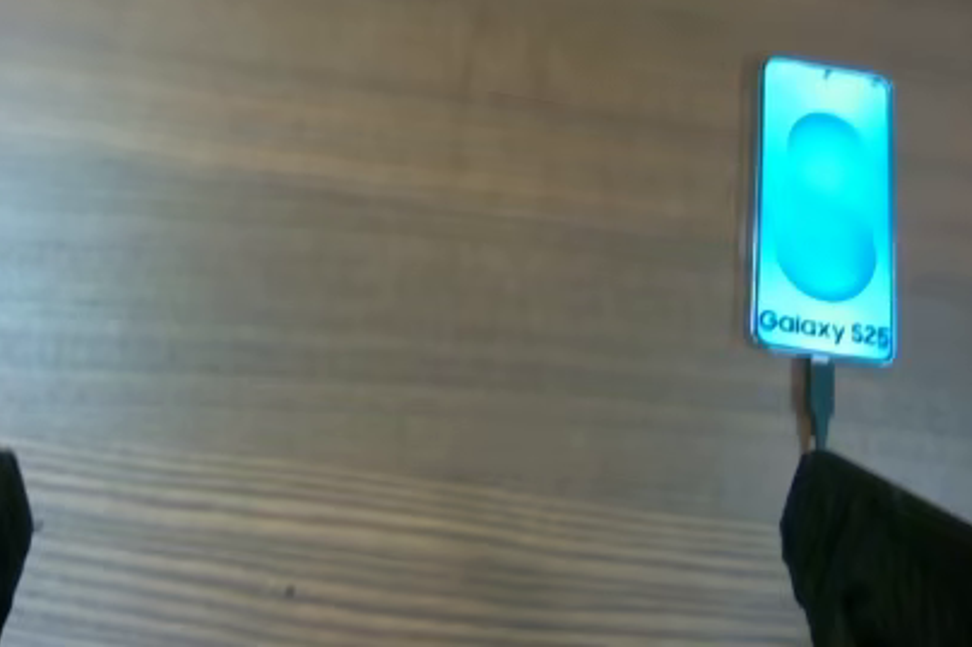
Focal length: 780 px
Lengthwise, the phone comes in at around 6 inches.
